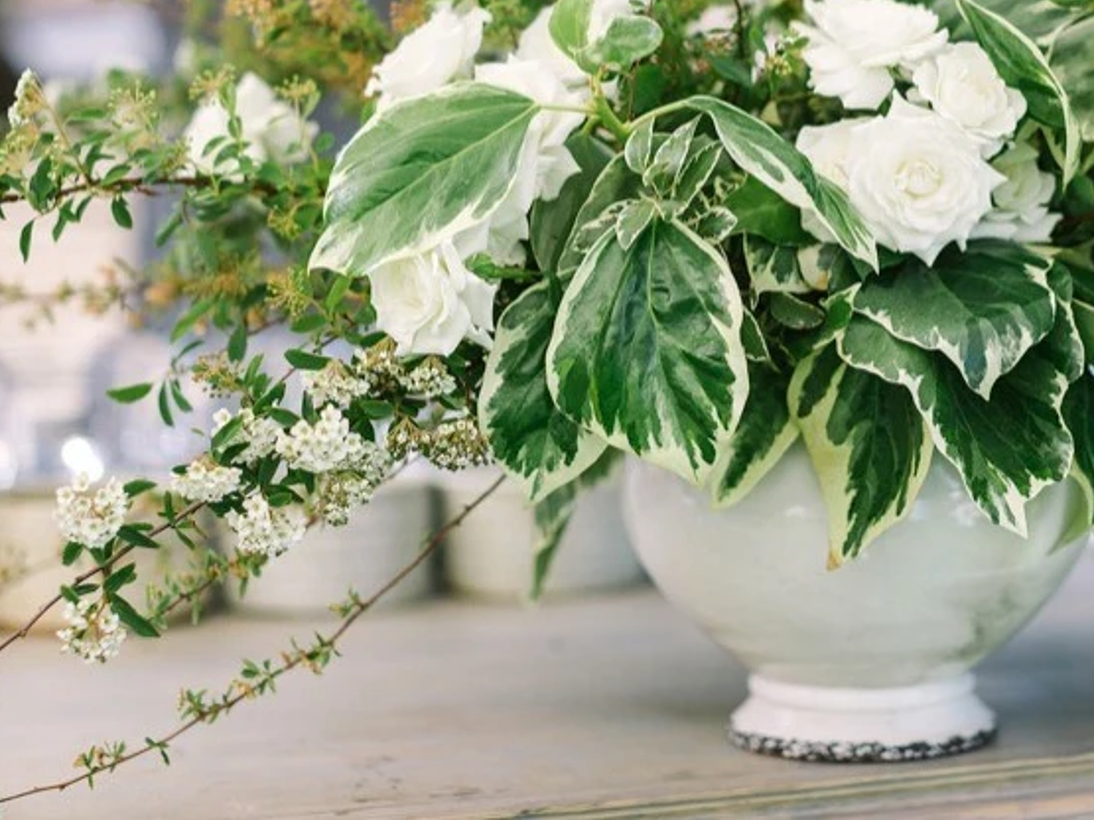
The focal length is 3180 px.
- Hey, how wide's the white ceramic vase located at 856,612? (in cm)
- Maybe 15.0 centimetres.
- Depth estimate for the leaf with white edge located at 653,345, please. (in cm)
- It's about 117.1 centimetres away.
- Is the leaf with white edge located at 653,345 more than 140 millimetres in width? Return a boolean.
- false
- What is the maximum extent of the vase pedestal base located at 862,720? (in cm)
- Somewhere around 10.9 centimetres.
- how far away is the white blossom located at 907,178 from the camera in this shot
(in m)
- 1.200 metres from the camera.
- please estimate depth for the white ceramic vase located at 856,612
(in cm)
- I'd estimate 127.6 centimetres.
